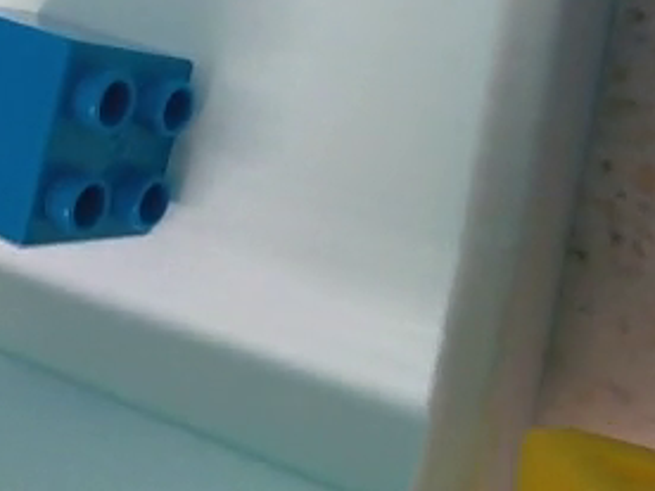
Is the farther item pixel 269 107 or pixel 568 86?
pixel 269 107

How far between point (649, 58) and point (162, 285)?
3.40 inches

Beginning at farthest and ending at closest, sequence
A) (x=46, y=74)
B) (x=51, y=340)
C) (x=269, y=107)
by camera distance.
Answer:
(x=51, y=340) → (x=269, y=107) → (x=46, y=74)

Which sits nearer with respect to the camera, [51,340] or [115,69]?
[115,69]

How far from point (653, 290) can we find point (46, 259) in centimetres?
10.6

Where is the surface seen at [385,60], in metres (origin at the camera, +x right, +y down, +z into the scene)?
(0.009, -0.028, 0.141)

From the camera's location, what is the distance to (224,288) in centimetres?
15.7

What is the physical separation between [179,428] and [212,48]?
65mm

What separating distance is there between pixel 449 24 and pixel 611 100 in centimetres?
2.5

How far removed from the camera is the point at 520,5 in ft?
0.29

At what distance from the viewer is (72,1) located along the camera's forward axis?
16.7cm

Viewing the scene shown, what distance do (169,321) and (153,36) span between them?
5.0 centimetres

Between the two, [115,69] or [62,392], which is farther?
[62,392]

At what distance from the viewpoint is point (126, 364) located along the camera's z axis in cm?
16.7

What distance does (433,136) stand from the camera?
0.14 m

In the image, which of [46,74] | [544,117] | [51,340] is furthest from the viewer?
[51,340]

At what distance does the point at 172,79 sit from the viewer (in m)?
0.15

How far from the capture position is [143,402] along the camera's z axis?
0.544ft

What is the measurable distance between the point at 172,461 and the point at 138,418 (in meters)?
0.01

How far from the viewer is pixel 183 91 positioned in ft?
0.49

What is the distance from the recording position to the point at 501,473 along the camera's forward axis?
0.381 ft

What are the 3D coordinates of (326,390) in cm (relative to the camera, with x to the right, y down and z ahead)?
(-0.1, 2.2, 15.0)

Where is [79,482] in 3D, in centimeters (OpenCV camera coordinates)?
(-3.8, 3.6, 14.3)
